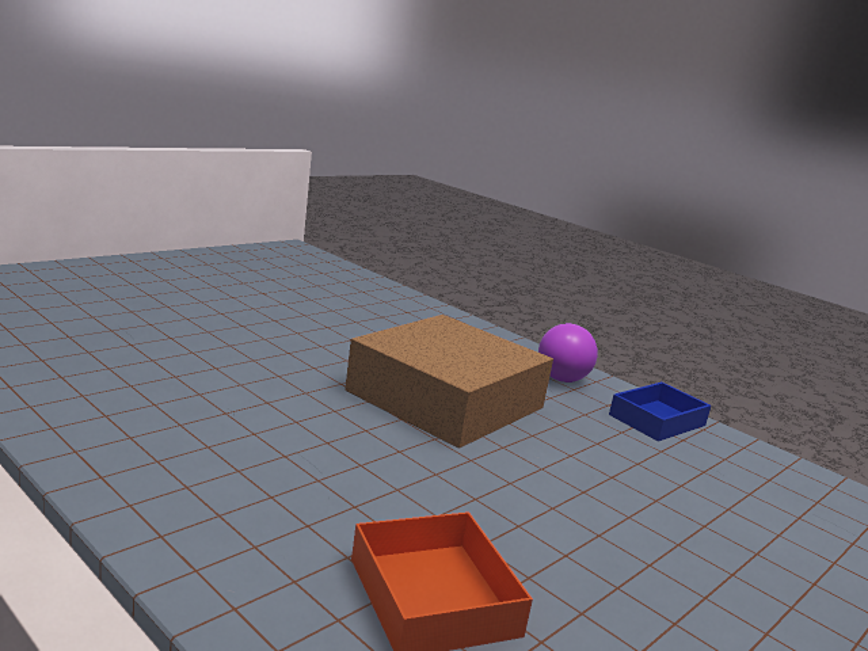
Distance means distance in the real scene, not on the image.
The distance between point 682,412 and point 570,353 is 13.4 centimeters.
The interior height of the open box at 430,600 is 2.8 centimeters.
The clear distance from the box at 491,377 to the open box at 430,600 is 15.0 centimeters.
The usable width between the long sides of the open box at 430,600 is 8.2 centimeters.
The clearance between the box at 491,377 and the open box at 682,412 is 7.2 centimeters.
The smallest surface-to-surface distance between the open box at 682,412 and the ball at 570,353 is 5.4 centimeters.
